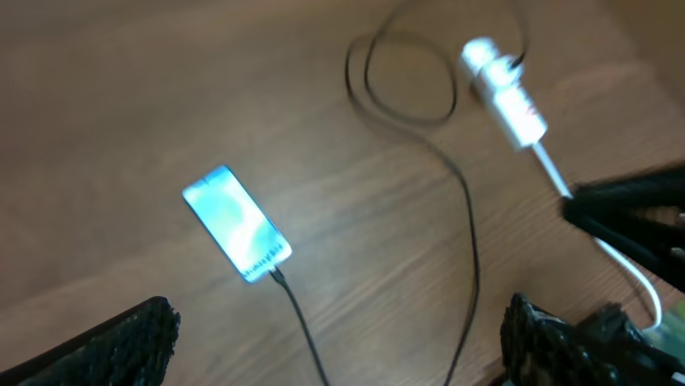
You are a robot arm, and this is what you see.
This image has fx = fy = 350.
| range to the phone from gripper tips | 408 millimeters |
